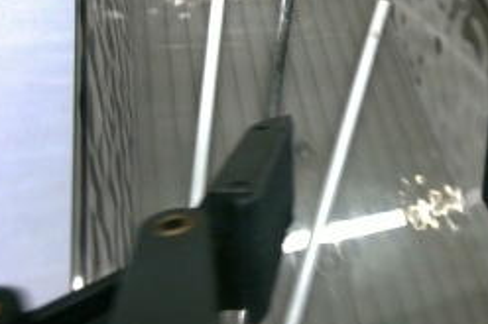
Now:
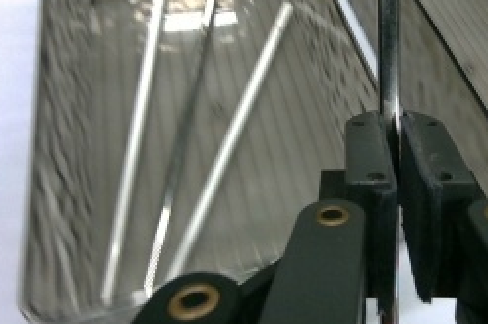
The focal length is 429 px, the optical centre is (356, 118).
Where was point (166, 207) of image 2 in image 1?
hidden
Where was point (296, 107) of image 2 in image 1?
[402, 147]
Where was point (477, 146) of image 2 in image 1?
out of view
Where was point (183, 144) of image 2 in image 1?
hidden
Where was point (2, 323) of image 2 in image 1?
out of view
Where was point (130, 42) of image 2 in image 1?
[183, 43]
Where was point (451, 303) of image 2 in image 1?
out of view
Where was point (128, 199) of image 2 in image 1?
hidden
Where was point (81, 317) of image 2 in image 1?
out of view
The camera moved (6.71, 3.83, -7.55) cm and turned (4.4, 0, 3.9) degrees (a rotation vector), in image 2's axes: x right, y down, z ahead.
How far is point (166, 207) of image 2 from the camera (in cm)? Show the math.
In image 1: hidden, so can't triangulate
Depth by eye ≈ 23.8 cm
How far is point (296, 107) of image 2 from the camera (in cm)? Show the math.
In image 1: (402, 147)
Lens distortion: small
Corrected for the turn = (402, 147) rotated by (-4.4, 0, -3.9) degrees = (405, 177)
Disparity in x = 405 − 296 = 109 px
Pixels from centre = 405 − 356 = 49 px
Depth = (focal length × move right − pixels from centre × move ahead) ÷ disparity = (429 × 6.71 − 49 × (-7.55)) ÷ 109 = (2878.59 − (-369.95)) ÷ 109 = 3248.54 ÷ 109 = 29.8 cm
